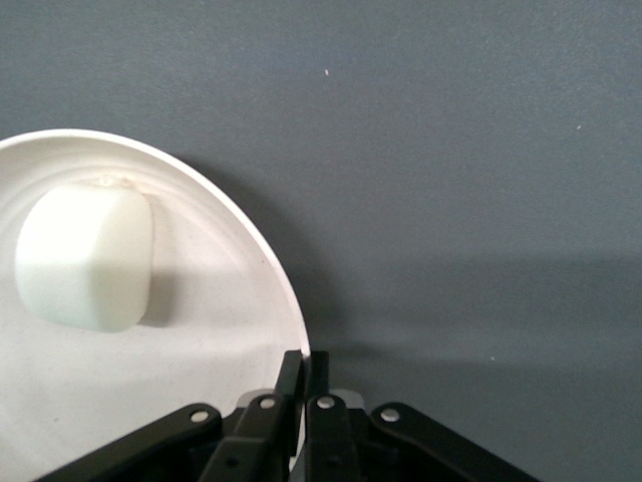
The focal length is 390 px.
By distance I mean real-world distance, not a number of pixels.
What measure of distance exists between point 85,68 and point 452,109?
6.59 inches

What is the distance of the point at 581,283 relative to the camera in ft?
0.58

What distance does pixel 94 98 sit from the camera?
0.18 m

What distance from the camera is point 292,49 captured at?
169mm

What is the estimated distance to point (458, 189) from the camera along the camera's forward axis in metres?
0.17

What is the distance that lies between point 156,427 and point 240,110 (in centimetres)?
13.0

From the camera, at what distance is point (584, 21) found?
15.8 centimetres

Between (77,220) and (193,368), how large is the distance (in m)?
0.09

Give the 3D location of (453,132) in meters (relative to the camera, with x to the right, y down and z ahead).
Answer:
(0.057, -0.048, 0.169)

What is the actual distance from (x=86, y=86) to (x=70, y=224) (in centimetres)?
7.6

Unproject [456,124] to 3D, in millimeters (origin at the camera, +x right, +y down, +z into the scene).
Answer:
(58, -52, 169)

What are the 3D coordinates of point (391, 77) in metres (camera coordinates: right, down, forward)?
(0.029, -0.071, 0.167)

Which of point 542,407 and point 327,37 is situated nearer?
point 327,37

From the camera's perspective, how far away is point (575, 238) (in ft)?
0.57

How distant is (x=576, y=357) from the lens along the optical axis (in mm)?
183

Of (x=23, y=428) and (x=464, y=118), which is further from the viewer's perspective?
(x=23, y=428)

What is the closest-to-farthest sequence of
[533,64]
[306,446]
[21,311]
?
1. [306,446]
2. [533,64]
3. [21,311]

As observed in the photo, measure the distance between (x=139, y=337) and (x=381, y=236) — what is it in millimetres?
129

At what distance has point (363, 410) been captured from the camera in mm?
124

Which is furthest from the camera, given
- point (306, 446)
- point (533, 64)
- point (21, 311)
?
point (21, 311)

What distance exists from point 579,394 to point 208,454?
175 millimetres

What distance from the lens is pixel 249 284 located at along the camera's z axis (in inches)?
7.09

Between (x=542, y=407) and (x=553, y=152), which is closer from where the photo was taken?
(x=553, y=152)
